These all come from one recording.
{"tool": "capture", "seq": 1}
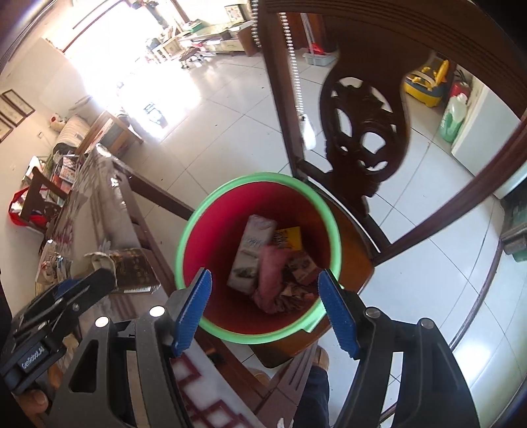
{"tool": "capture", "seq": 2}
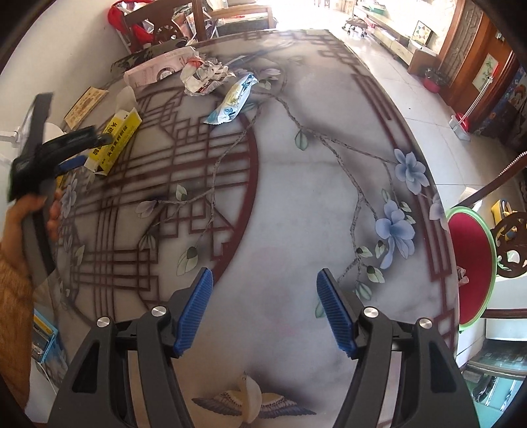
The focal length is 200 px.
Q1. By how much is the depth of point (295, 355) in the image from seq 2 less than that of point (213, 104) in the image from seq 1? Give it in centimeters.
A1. 140.5 cm

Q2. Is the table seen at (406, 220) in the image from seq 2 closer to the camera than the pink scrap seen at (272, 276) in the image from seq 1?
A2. yes

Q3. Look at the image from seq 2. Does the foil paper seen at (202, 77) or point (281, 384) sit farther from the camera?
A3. the foil paper seen at (202, 77)

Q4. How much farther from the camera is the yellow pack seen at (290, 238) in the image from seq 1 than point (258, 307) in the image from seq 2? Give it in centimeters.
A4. 23.6 cm

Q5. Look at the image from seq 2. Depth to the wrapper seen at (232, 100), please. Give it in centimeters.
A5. 23.2 cm

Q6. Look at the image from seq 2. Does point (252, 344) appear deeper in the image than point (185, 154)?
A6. no

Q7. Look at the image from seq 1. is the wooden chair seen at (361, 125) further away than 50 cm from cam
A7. no

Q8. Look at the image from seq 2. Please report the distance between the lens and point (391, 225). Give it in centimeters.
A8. 19.0 cm

